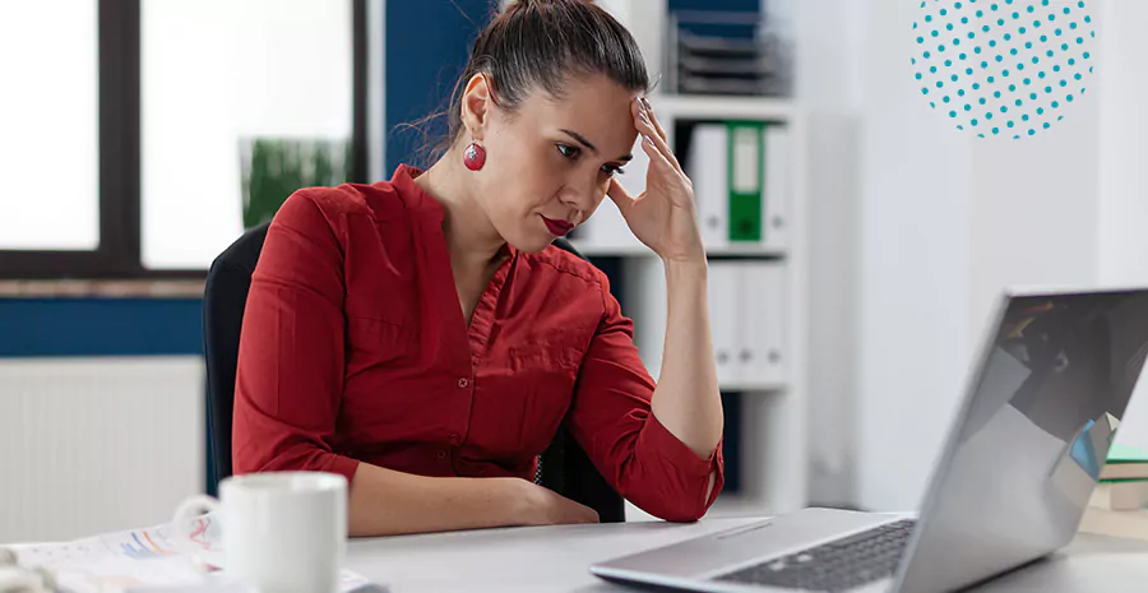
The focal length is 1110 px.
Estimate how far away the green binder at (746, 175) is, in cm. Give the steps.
Opposite edges: (746, 123), (746, 242)
Actual span ≈ 30.7 cm
Span in the image = 242 - 123 = 119 px
Depth = focal length * actual span / span in the image = 1110 * 30.7 / 119 = 286.4 cm
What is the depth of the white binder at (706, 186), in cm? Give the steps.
Opposite edges: (706, 124), (708, 248)
Actual span ≈ 31.6 cm
Span in the image = sqrt((708 - 706)^2 + (248 - 124)^2) = 124 px
Depth = focal length * actual span / span in the image = 1110 * 31.6 / 124 = 282.9 cm
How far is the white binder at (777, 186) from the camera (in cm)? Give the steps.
Opposite edges: (779, 125), (776, 247)
Actual span ≈ 31.6 cm
Span in the image = sqrt((779 - 776)^2 + (247 - 125)^2) = 122 px
Depth = focal length * actual span / span in the image = 1110 * 31.6 / 122 = 287.5 cm
